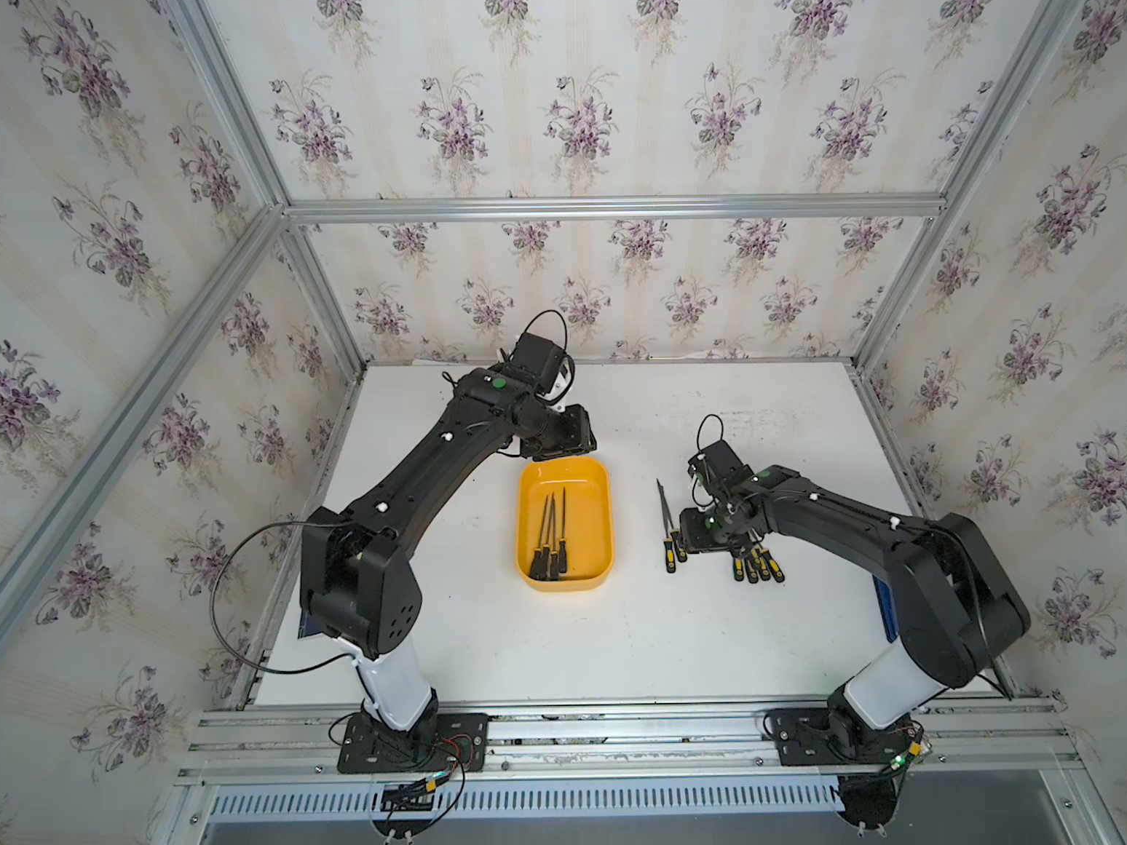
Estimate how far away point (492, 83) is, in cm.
83.5
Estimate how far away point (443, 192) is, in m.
0.964
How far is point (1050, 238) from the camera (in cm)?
78.8
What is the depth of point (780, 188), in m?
0.971
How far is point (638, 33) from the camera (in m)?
0.793
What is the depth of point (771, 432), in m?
1.112
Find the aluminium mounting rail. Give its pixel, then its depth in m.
(696, 739), 0.764 m
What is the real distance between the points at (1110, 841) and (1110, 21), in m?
1.068
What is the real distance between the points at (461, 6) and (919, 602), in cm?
93.2
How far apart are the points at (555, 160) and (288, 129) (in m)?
0.438
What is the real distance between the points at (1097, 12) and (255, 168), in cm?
124.8
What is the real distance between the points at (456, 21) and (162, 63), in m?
0.400
